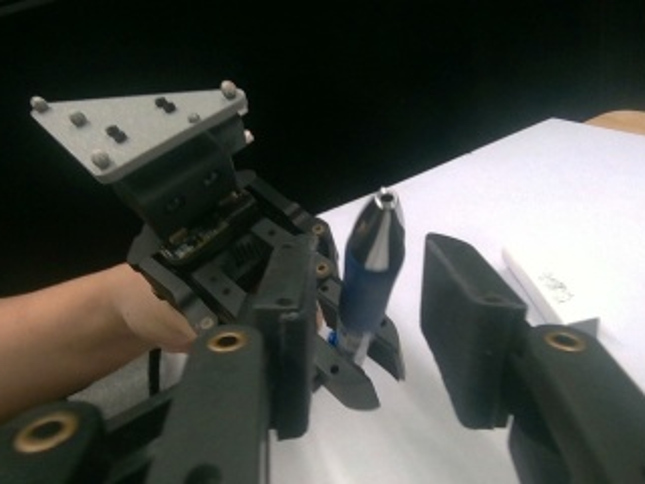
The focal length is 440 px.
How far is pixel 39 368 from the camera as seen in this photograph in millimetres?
280

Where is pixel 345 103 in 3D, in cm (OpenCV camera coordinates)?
(4.1, -24.7, 78.1)

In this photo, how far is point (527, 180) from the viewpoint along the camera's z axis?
1.395 feet

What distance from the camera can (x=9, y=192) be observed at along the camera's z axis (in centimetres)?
57.3

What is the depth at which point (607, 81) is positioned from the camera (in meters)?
1.177

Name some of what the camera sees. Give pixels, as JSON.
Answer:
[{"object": "pen", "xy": [371, 265]}]

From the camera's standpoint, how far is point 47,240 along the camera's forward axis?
2.020 ft

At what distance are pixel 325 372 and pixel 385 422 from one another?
109 mm

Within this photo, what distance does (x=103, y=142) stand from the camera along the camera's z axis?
0.546ft

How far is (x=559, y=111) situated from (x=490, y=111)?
11.25 inches

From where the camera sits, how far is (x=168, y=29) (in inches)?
23.52

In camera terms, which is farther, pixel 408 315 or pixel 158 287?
pixel 408 315

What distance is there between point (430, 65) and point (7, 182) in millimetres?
737

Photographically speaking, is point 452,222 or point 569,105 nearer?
point 452,222

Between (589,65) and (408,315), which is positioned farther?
(589,65)

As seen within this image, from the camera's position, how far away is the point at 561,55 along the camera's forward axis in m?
1.088

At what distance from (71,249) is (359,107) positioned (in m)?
0.528

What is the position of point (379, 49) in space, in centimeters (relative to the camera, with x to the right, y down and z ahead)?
(10.3, -34.6, 78.3)
